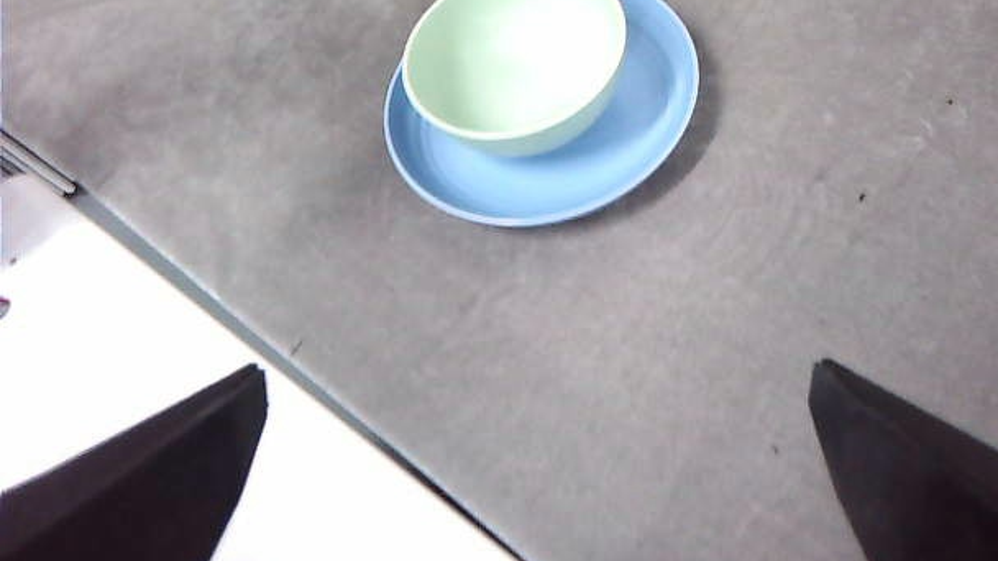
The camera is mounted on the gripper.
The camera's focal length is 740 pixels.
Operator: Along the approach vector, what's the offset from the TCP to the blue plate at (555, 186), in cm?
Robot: 31.1 cm.
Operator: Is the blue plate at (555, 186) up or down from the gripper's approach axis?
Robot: Down.
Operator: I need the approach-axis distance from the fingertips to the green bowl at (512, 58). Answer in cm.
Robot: 38.7 cm.
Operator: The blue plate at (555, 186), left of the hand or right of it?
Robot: Right.
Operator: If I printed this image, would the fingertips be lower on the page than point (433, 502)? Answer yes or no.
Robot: No.
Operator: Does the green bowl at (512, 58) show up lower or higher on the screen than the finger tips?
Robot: Higher.
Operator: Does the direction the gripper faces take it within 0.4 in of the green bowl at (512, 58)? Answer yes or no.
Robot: No.
